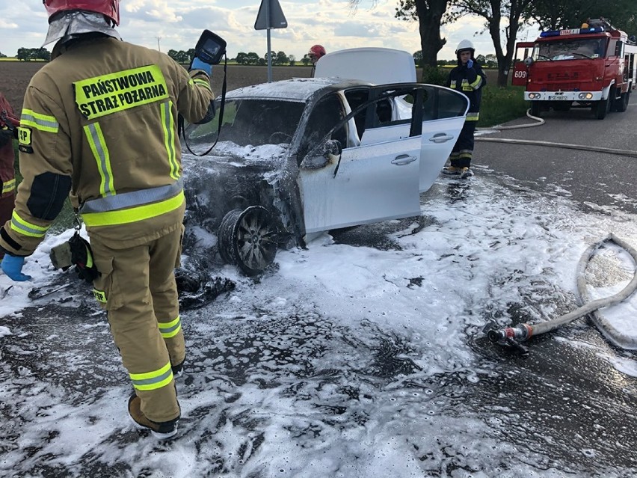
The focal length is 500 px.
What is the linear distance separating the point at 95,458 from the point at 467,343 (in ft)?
7.42

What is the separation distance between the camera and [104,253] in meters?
2.19

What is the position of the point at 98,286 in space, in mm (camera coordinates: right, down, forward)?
(-988, 215, 2262)

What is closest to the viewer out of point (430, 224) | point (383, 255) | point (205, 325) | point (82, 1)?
point (82, 1)

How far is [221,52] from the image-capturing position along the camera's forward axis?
9.12 feet

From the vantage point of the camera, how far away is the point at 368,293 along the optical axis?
157 inches

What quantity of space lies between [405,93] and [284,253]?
2.05 meters

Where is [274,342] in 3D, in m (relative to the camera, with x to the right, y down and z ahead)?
(-0.29, 0.68, 3.31)

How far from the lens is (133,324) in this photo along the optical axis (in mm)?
2271

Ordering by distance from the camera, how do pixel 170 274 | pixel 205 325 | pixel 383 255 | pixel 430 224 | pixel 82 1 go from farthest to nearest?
pixel 430 224
pixel 383 255
pixel 205 325
pixel 170 274
pixel 82 1

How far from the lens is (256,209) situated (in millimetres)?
4109

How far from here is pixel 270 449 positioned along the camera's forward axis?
2.37m

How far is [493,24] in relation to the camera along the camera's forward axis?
83.7 ft

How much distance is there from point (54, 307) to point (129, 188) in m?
2.16

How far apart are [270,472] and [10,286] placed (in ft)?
9.83

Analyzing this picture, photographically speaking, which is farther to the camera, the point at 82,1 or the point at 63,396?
the point at 63,396

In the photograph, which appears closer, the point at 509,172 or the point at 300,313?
the point at 300,313

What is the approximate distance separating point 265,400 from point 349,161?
2483mm

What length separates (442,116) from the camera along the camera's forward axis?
6.01m

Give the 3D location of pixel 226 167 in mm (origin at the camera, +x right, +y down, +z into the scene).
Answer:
(-763, -592, 4199)

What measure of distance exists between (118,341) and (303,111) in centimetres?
300

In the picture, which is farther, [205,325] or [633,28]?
[633,28]

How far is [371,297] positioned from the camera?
3.92 metres
